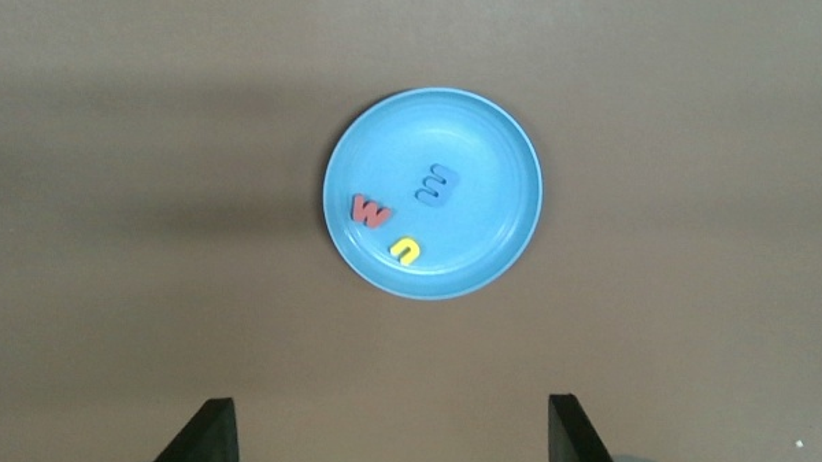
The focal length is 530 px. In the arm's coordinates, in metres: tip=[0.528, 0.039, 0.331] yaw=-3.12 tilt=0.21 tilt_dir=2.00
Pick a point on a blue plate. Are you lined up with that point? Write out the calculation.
Blue plate: at (433, 184)
Where the gripper would land: (380, 165)
Gap right in the image ≈ 0.048 m
Gap up in the image ≈ -0.019 m
Image right, in the arm's axes = (cos(yaw), sin(yaw)) = (cos(-3.12), sin(-3.12)) = (-1.000, -0.022)
Image up, in the arm's axes = (-sin(yaw), cos(yaw)) = (0.022, -1.000)
Move = gap right · image right + gap up · image up = 0.048 · (-1.000, -0.022) + (-0.019) · (0.022, -1.000) = (-0.048, 0.018) m
New position = tip + move = (0.528, 0.039) + (-0.048, 0.018) = (0.480, 0.057) m
Distance to move = √((-0.048)² + 0.018²) = 0.051 m
Lined up (within 0.02 m)? 0.051 ≥ 0.02, so no
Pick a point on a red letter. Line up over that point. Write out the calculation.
Red letter: at (366, 211)
Where the gripper would land: (380, 165)
Gap right in the image ≈ -0.014 m
Gap up in the image ≈ -0.042 m
Image right, in the arm's axes = (cos(yaw), sin(yaw)) = (cos(-3.12), sin(-3.12)) = (-1.000, -0.022)
Image up, in the arm's axes = (-sin(yaw), cos(yaw)) = (0.022, -1.000)
Move = gap right · image right + gap up · image up = -0.014 · (-1.000, -0.022) + (-0.042) · (0.022, -1.000) = (0.013, 0.042) m
New position = tip + move = (0.528, 0.039) + (0.013, 0.042) = (0.541, 0.081) m
Distance to move = √(0.013² + 0.042²) = 0.044 m
Lined up before moving (within 0.02 m)? 0.044 ≥ 0.02, so no
